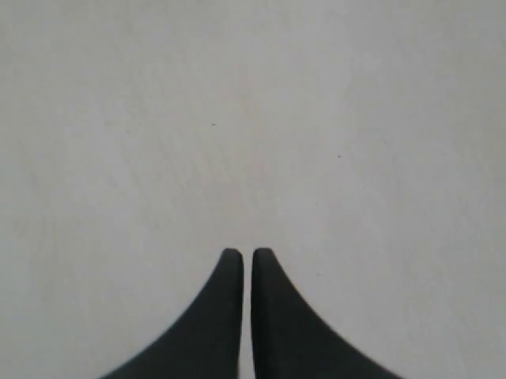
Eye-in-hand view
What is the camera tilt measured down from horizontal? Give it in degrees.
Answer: roughly 81°
